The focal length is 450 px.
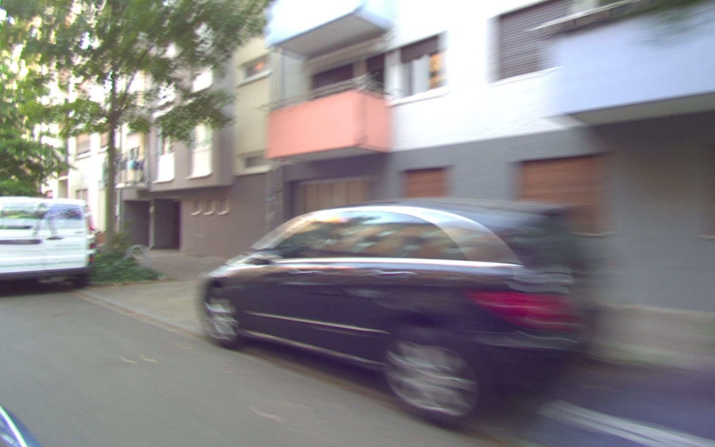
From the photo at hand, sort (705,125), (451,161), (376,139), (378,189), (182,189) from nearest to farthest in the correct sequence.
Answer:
(705,125), (451,161), (376,139), (378,189), (182,189)

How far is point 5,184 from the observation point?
1963 centimetres

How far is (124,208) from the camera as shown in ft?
67.6

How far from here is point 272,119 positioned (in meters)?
10.8

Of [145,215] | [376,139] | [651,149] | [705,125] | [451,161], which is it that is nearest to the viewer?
[705,125]

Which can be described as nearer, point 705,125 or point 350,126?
point 705,125

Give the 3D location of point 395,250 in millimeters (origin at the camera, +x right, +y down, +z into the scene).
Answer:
(316, 213, 3760)

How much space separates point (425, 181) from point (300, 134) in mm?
3004

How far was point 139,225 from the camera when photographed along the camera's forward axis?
21089mm

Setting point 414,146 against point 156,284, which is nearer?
point 414,146

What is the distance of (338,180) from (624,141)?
21.8 ft

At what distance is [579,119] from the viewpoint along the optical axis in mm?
6677

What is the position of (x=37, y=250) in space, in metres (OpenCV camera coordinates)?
(-6.12, 0.49, 8.84)

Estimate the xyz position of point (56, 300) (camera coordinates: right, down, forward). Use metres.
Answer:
(-5.69, 1.41, 8.75)

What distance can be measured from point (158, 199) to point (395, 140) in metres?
12.0

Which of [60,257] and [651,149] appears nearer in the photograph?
[651,149]

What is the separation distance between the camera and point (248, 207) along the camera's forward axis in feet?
44.9

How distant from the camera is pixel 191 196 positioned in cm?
1613

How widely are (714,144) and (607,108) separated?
165 cm

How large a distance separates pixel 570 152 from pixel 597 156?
41cm

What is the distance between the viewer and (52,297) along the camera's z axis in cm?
912

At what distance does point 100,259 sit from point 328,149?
21.2ft

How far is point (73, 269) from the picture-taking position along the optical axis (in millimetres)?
9269
